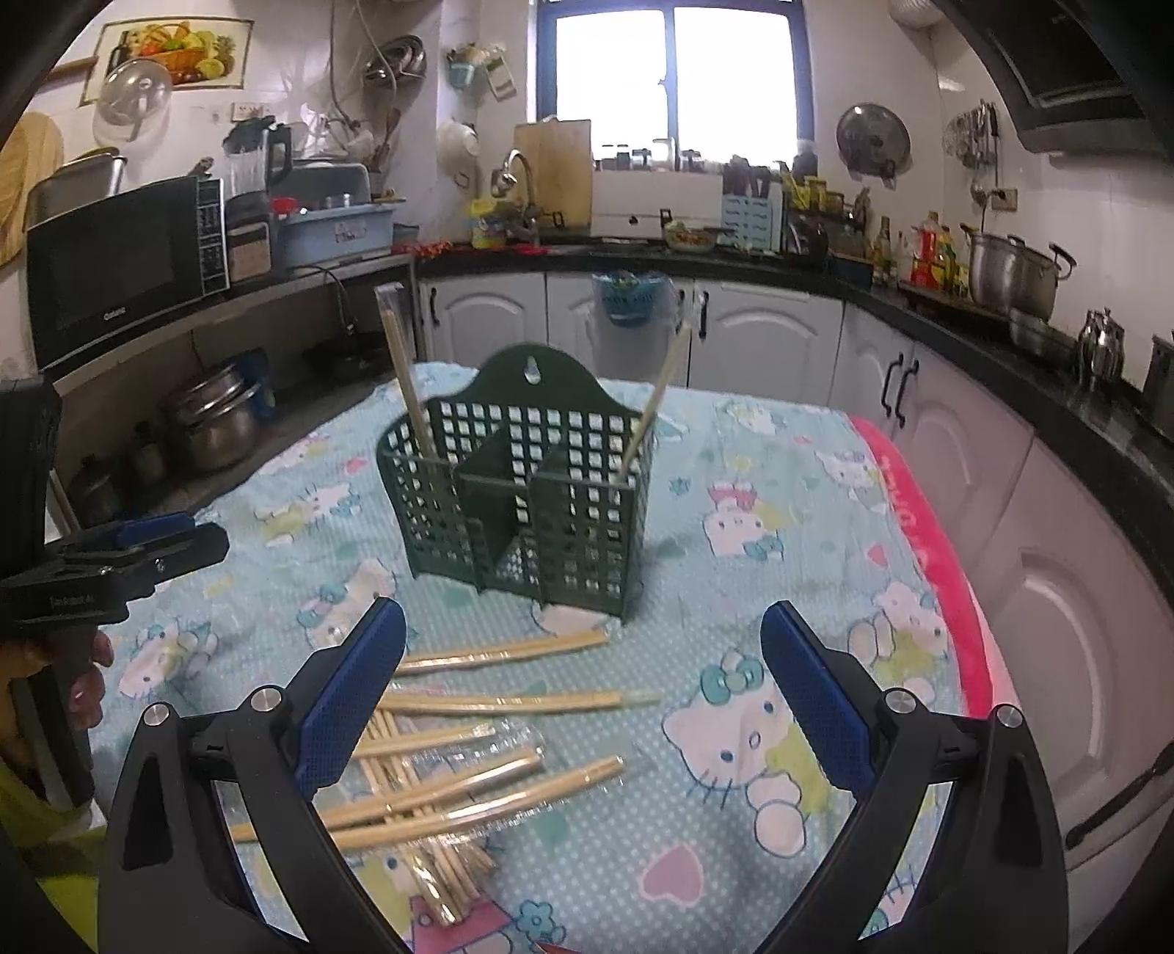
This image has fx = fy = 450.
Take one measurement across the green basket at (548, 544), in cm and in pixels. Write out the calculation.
Physical size ≈ 17.3 cm
Opposite edges: (495, 589), (537, 345)
Apparent size = √((537 − 495)² + (589 − 345)²) = 248 px
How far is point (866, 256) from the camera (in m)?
1.158
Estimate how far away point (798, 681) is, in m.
0.087
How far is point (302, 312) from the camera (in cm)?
121.0
